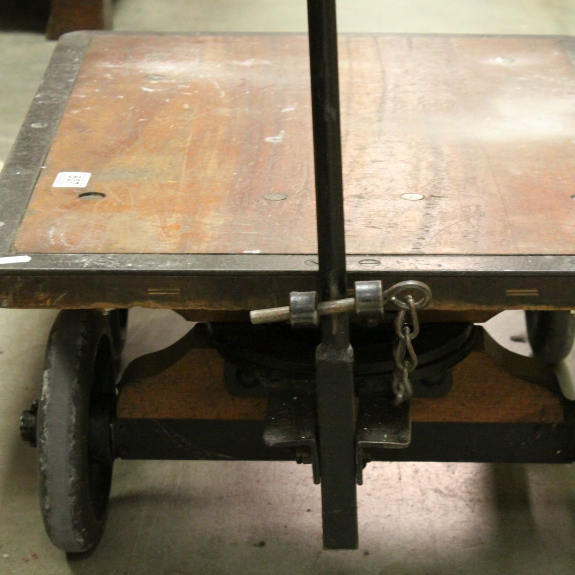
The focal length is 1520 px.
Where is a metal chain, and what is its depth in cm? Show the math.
Pixel: (405, 351)
Endpoints: (398, 405), (409, 295)
Apparent size = √((409 - 398)² + (405 - 295)²) = 111 px
Physical size ≈ 9.1 cm
Depth = focal length · physical size / apparent size = 1520 · 9.1 / 111 = 124.6 cm
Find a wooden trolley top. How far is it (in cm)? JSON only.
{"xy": [411, 180], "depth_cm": 142.6}
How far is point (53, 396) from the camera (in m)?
1.389
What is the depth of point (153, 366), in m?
1.514
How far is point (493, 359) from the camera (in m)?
1.527
